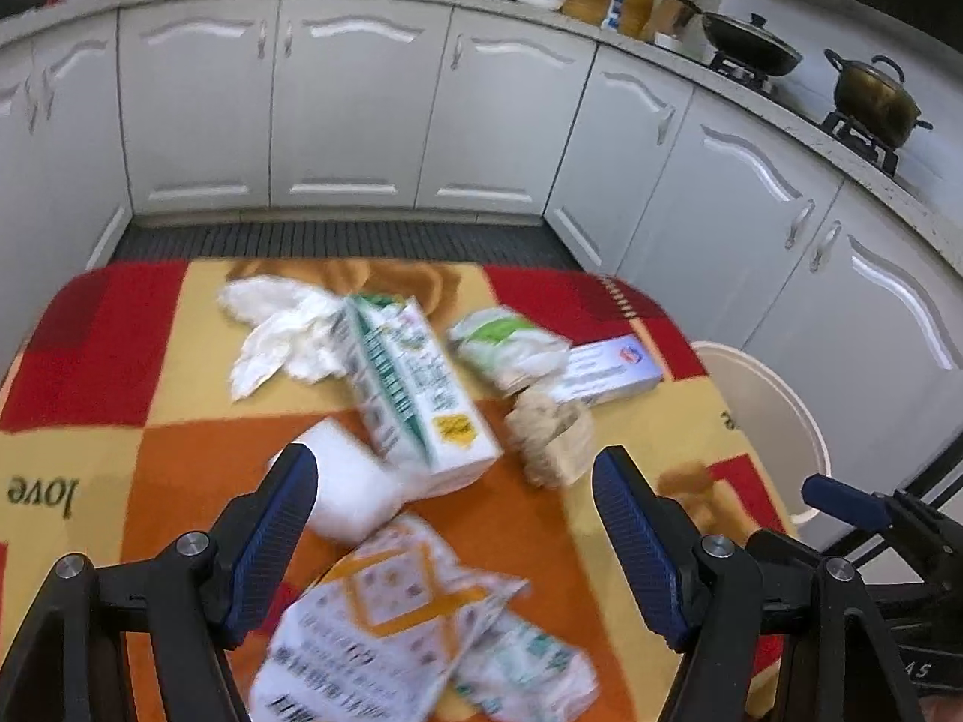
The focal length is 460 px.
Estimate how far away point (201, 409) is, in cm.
25.5
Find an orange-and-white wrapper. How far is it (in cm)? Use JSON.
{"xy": [371, 645], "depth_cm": 16.1}
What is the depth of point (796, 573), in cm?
6.4
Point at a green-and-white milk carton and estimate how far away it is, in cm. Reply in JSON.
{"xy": [420, 390], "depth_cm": 23.8}
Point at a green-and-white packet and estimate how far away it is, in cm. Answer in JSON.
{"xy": [510, 342], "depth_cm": 29.7}
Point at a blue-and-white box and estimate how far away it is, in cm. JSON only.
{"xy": [611, 368], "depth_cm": 32.4}
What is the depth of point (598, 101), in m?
1.211
